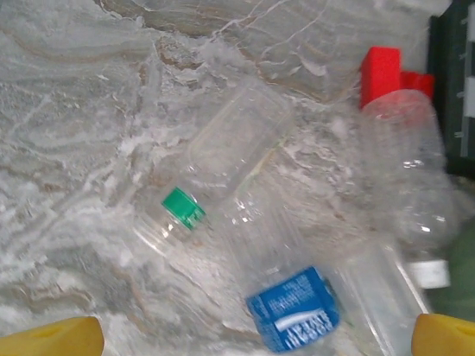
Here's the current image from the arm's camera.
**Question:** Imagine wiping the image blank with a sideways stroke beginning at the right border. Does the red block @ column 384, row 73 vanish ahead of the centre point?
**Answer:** Yes

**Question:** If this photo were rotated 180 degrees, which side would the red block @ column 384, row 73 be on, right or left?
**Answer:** Left

